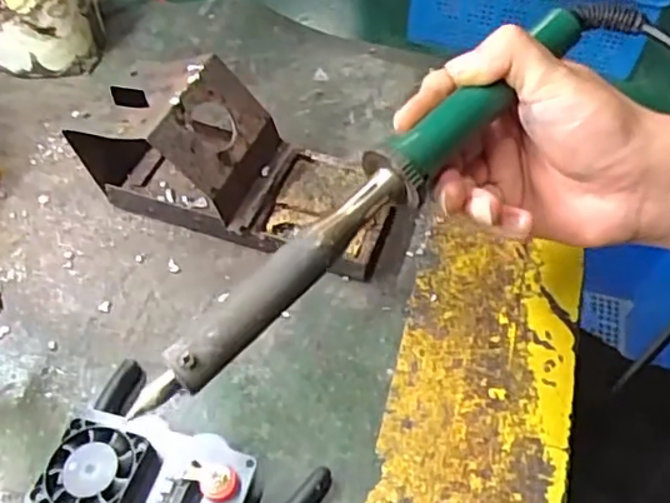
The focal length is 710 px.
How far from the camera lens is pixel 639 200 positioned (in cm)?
31.8

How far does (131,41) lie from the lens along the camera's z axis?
0.529 meters

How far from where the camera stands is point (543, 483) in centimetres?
33.3

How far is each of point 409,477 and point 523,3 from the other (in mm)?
1431

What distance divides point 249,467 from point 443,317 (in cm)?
13.9

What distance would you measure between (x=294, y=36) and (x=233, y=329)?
31.9 centimetres

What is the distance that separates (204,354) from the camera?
0.266 m

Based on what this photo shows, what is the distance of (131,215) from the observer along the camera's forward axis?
42.3cm

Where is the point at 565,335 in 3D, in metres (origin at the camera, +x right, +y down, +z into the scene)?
(0.124, 0.045, 0.383)

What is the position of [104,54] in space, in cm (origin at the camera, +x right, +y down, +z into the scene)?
(-16.7, -14.3, 51.4)

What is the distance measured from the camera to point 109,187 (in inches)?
16.16

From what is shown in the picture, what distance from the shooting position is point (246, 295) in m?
0.276

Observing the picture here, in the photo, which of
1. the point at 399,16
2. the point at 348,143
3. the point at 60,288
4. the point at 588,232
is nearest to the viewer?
the point at 588,232

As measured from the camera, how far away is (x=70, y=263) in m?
0.401

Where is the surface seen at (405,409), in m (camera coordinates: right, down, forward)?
(0.035, 0.079, 0.356)

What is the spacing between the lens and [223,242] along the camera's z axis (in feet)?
1.356

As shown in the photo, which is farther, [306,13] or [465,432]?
[306,13]

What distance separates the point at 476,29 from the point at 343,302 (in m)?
1.370

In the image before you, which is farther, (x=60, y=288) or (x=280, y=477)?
(x=60, y=288)

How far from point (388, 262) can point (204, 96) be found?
0.455ft

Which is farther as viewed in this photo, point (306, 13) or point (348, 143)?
point (306, 13)

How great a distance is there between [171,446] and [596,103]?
240 mm

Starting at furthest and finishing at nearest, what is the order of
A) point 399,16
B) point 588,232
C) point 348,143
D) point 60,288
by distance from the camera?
1. point 399,16
2. point 348,143
3. point 60,288
4. point 588,232
